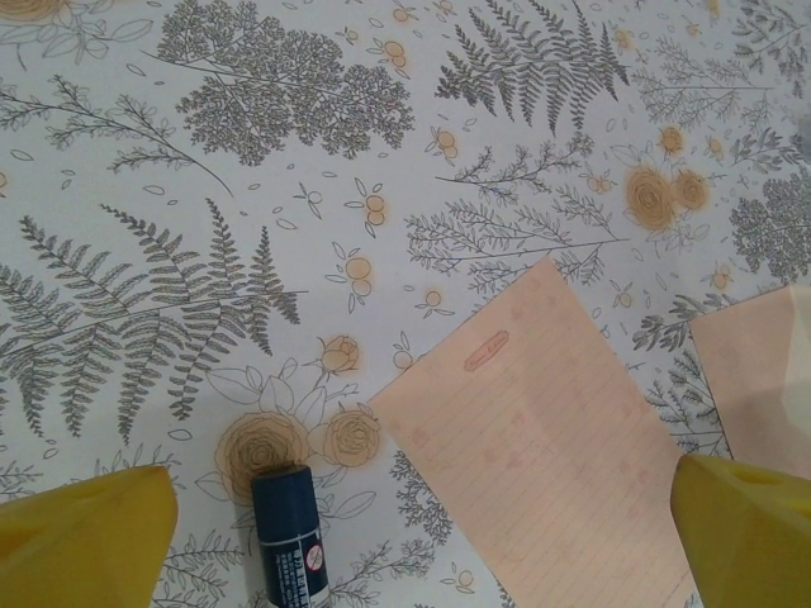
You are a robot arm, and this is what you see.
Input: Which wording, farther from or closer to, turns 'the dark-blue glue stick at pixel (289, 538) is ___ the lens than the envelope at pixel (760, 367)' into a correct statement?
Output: Closer to
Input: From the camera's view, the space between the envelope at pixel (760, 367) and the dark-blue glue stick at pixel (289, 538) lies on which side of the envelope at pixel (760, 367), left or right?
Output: Left
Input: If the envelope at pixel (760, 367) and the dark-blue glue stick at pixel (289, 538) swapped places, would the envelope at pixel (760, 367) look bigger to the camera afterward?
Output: Yes
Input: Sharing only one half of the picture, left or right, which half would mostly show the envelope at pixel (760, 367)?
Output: Right
